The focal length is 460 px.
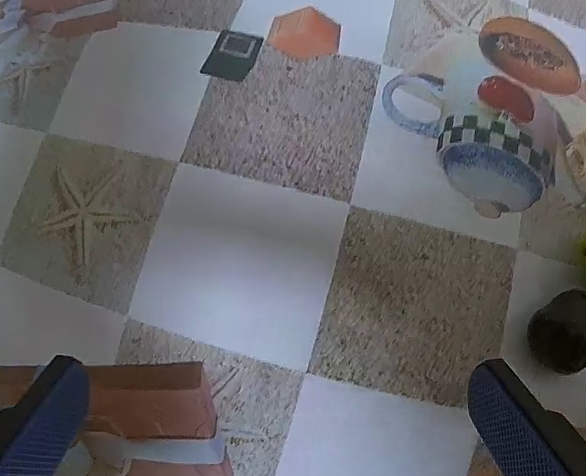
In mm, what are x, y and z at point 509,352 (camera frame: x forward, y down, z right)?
(147, 41, 77)

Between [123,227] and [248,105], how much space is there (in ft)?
0.218

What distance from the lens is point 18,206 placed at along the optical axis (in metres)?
0.165

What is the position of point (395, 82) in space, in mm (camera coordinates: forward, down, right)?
(170, -61, 41)

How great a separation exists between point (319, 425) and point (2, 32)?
0.239 m

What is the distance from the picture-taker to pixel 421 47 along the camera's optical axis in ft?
0.573

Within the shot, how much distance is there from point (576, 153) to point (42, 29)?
0.253 m

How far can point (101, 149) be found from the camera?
169 mm

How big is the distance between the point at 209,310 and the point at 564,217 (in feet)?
0.457

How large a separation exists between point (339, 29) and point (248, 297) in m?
0.116

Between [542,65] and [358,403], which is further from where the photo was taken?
[542,65]

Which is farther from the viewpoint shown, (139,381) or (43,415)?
(139,381)

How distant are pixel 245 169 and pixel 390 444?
0.360 ft

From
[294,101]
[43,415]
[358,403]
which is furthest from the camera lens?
[294,101]

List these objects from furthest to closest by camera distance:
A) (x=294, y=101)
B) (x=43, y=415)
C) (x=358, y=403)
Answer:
(x=294, y=101), (x=358, y=403), (x=43, y=415)

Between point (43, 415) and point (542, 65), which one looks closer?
point (43, 415)

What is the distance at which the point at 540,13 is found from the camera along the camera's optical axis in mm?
178

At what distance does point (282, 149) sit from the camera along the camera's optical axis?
0.166 meters

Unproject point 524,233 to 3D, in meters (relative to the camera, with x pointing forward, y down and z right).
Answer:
(0.157, -0.001, 0.087)

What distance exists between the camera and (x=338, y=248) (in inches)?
6.19

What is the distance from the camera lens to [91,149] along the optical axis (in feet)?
0.554

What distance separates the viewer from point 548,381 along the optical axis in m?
0.143

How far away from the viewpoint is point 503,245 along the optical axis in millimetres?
156
